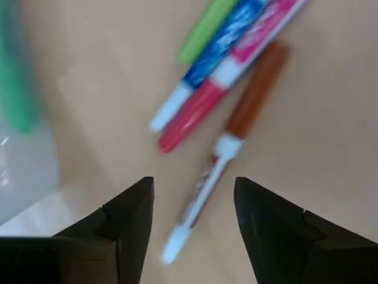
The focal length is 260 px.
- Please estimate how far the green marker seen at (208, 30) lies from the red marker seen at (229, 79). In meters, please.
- Around 0.03 meters.
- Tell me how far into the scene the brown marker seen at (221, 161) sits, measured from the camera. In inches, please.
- 6 inches.
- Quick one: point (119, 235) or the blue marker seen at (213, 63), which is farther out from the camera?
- Probably the blue marker seen at (213, 63).
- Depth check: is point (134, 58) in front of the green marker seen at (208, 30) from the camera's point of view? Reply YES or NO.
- NO
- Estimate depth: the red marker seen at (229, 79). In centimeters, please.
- Somewhere near 13 centimeters.
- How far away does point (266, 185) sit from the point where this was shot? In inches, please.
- 6 inches from the camera.
